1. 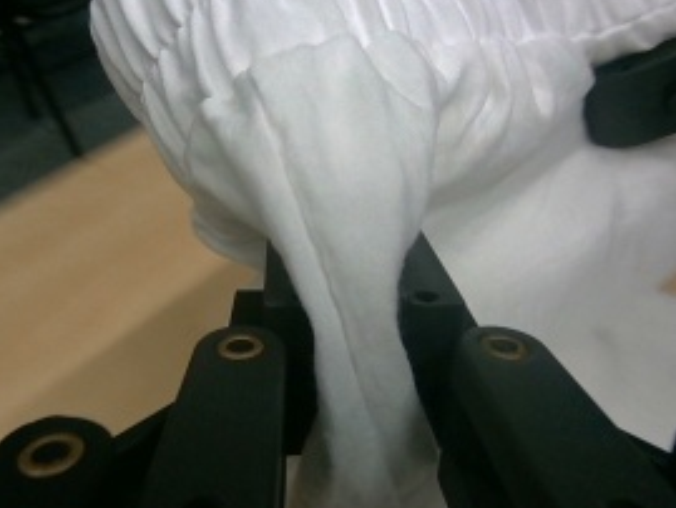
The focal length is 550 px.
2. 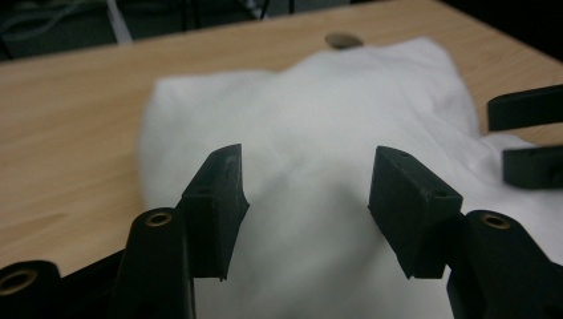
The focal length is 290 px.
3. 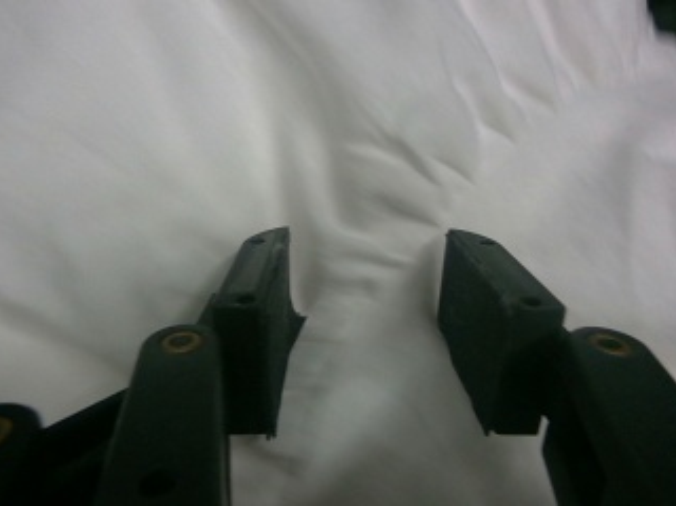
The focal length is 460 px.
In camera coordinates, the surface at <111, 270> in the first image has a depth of thirty-four centimetres.
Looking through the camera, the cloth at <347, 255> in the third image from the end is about nine centimetres away.
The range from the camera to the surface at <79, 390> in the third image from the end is twenty-nine centimetres.
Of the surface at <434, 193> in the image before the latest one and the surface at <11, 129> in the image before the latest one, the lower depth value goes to the surface at <434, 193> in the image before the latest one.
